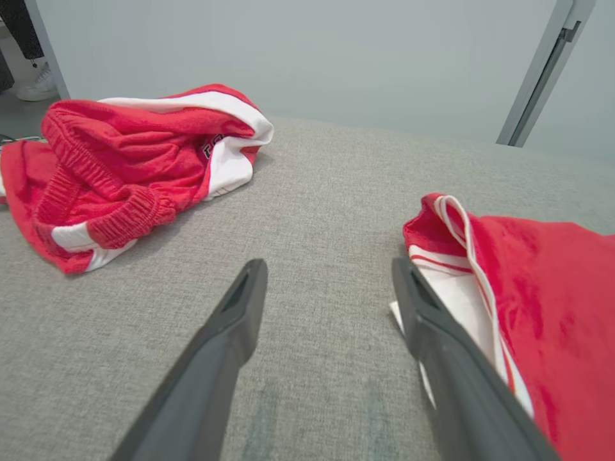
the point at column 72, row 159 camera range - 0.213 m
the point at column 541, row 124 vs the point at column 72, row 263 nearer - the point at column 72, row 263
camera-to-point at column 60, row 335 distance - 0.167 m
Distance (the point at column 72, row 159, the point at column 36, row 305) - 0.093 m
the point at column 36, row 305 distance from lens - 0.180 m
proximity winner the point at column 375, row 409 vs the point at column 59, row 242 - the point at column 375, row 409
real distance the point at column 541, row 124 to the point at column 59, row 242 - 0.826 m
